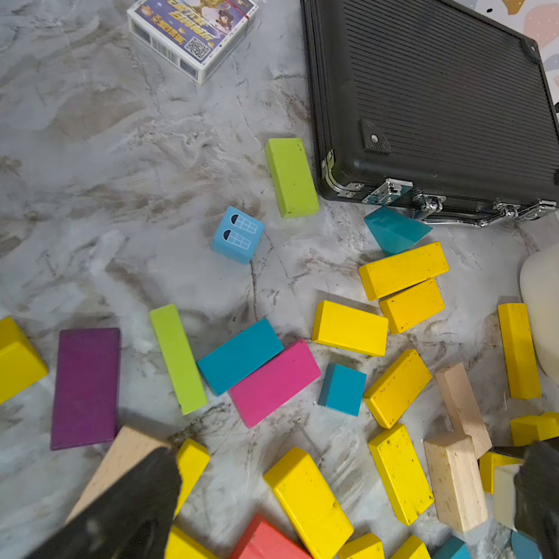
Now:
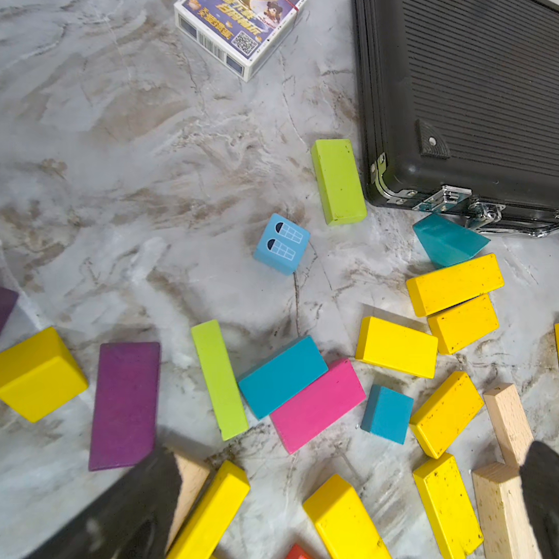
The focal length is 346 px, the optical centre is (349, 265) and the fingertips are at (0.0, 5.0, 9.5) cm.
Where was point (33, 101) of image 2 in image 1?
out of view
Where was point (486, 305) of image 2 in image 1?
[433, 288]
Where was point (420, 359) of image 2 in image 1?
[372, 339]
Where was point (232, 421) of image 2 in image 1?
[191, 399]
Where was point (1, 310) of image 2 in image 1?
out of view
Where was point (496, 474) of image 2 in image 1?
[444, 440]
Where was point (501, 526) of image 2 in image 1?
[449, 486]
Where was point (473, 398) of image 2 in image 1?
[422, 373]
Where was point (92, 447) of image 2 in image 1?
[53, 429]
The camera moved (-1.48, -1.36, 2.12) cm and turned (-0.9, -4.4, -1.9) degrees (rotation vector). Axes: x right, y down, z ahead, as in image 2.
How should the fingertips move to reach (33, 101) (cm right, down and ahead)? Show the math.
Same point in image 1: out of view, so can't triangulate
Depth by eye: about 20.7 cm
Right of the camera: about -18.9 cm
Down from the camera: about -9.2 cm
From the fingertips = (right, down, depth) - fingertips = (-18.9, -9.2, 20.7) - (0.0, 5.0, 9.5) = (-18.9, -14.2, 11.2) cm
Between the fingers? no
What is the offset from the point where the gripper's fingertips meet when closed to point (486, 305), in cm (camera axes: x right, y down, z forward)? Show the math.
Same point in image 1: (433, 288)
Lens distortion: small
Corrected for the turn = (433, 288) rotated by (0.9, 4.4, 1.9) degrees = (461, 286)
Shift in x = 461 - 486 = -25 px
Pixels from centre = 461 - 349 = 112 px
Depth = (focal length * move right - pixels from centre * move ahead) / shift = (346 * (-1.48) - 112 * 2.12) / (-25) = (-512.08 - 237.44) / (-25) = -749.52 / (-25) = 30.0 cm
Right of the camera: about 11.9 cm
Down from the camera: about 3.2 cm
From the fingertips = (right, down, depth) - fingertips = (11.9, 3.2, 30.0) - (0.0, 5.0, 9.5) = (11.9, -1.8, 20.5) cm
Between the fingers? no
